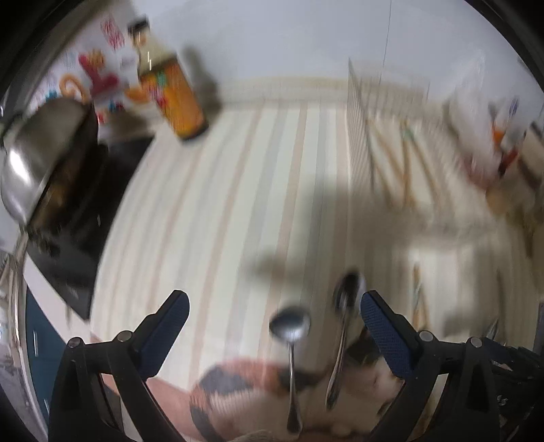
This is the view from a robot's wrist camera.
what is distance of point column 365, row 391 to the camera 6.4 inches.
what's the real distance point column 435, row 227 to point column 105, row 188 22.3 inches.
What's the spatial distance between point column 365, row 391 and point column 330, row 112? 16.0 inches.
